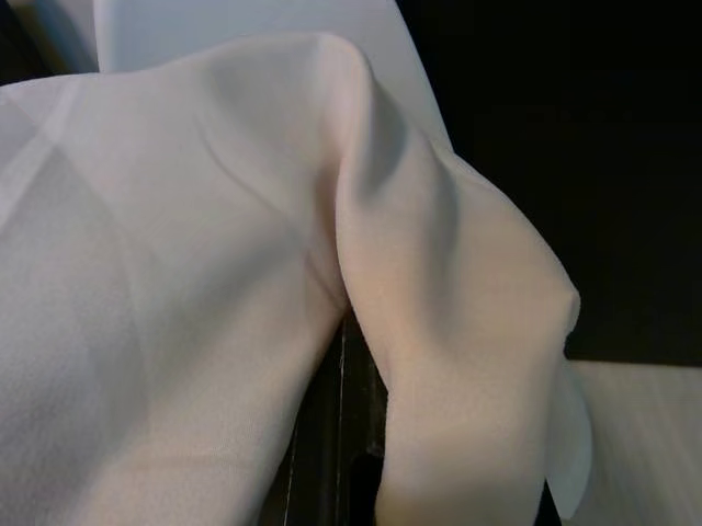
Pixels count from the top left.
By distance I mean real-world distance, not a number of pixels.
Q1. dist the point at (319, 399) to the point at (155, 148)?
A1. 7.9cm

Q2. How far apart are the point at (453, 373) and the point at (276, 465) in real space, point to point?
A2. 2.9cm

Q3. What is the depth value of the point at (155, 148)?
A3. 11.0cm

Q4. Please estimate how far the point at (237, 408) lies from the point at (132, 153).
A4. 7.3cm

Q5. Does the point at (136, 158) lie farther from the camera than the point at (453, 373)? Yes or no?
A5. Yes

